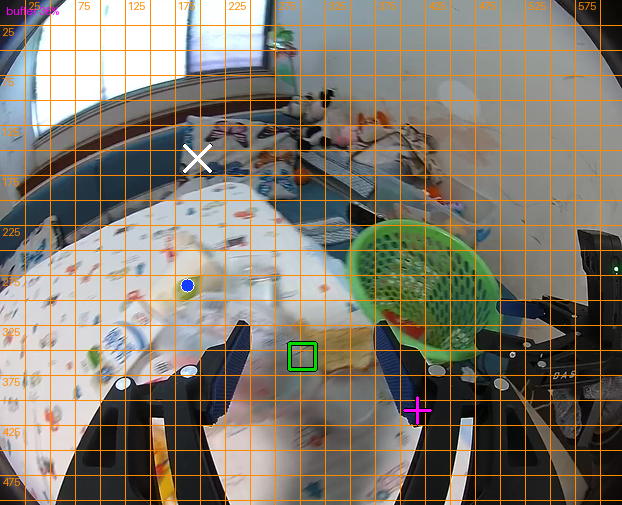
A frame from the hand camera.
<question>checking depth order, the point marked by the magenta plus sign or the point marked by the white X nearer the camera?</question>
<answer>The point marked by the magenta plus sign.</answer>
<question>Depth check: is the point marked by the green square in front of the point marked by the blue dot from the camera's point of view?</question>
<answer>Yes.</answer>
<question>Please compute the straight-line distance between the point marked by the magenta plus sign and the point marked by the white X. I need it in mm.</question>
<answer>Around 1163 mm.</answer>
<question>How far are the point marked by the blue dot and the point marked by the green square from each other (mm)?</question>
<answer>Around 145 mm.</answer>
